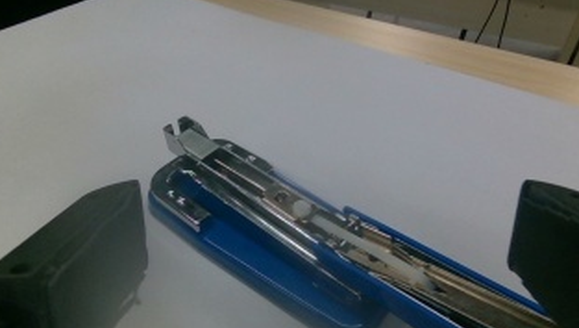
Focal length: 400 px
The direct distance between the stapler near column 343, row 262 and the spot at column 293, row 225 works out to 2.7 cm.
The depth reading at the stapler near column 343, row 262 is 14.6 cm.
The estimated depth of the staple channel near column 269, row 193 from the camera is 17.4 cm.
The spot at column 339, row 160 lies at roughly 23.4 cm from the camera.
